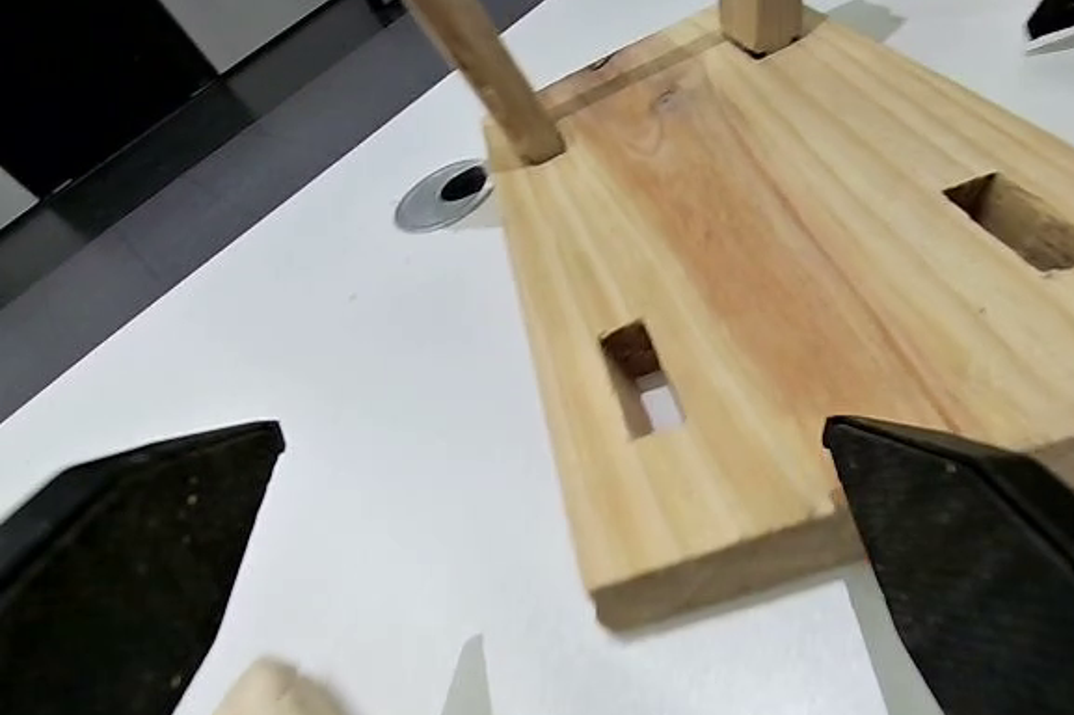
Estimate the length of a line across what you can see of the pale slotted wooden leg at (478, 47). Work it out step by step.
True size: about 1.8 cm
Endpoints: (457, 62), (497, 35)
Size in the image = sqrt((497 - 457)^2 + (62 - 35)^2) = 48 px
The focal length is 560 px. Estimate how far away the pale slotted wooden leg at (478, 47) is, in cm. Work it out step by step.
Depth = focal length * true size / size in the image = 560 * 1.8 / 48 = 21.0 cm
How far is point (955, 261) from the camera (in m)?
0.139
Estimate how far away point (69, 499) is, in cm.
5.8
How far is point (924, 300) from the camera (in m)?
0.134
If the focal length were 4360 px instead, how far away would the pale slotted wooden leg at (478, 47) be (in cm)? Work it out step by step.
Depth = focal length * true size / size in the image = 4360 * 1.8 / 48 = 163.5 cm
